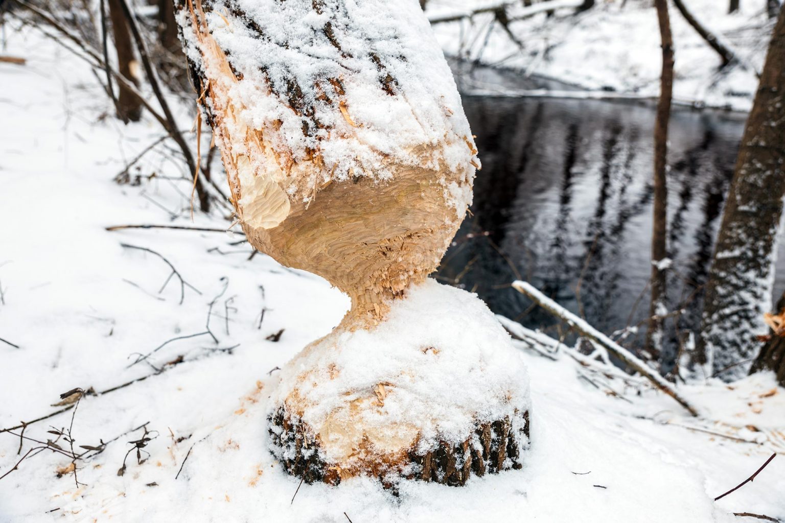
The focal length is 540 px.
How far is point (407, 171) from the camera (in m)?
0.980
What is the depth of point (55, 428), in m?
1.194
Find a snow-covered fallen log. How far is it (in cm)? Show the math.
Pixel: (602, 341)
Edges: (514, 281), (698, 413)
Size in pixels = sqrt((698 - 514)^2 + (413 - 281)^2) = 226 px
True size ≈ 75.0 cm
Distance from the camera = focal length * true size / size in pixels = 540 * 75.0 / 226 = 179.2 cm
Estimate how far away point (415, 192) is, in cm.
101.4
